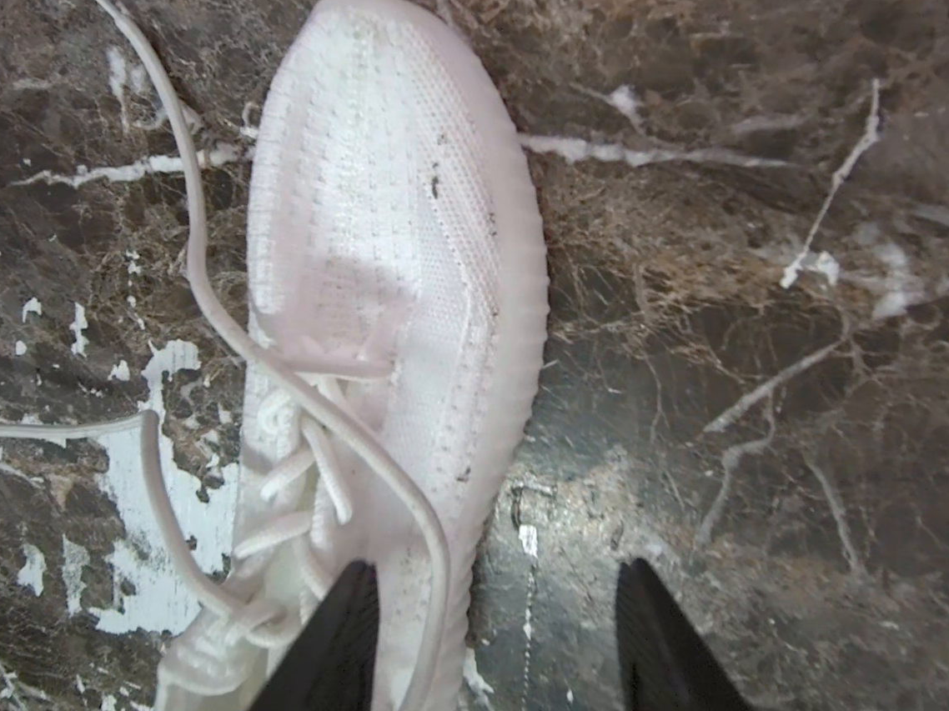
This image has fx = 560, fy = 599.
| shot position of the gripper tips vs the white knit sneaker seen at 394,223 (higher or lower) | lower |
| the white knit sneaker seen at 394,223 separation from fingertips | 0.092 m |
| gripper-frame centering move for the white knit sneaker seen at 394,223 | 0.026 m left and 0.029 m up |
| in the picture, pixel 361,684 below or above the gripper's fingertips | below |
